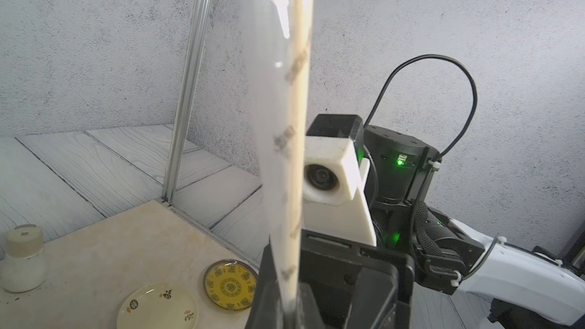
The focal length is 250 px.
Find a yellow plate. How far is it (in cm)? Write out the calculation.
Location: (230, 277)
Edge pixels: (223, 308), (235, 260)
Span in pixels = √((235 − 223)² + (308 − 260)²) = 49 px
Actual span ≈ 12.0 cm
Depth = focal length × actual span ÷ span in pixels = 250 × 12.0 ÷ 49 = 61.2 cm
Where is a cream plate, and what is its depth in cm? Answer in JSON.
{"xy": [157, 316], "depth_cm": 51.8}
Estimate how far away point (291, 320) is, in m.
0.078
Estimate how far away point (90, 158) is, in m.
0.629
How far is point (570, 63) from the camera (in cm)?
46.2
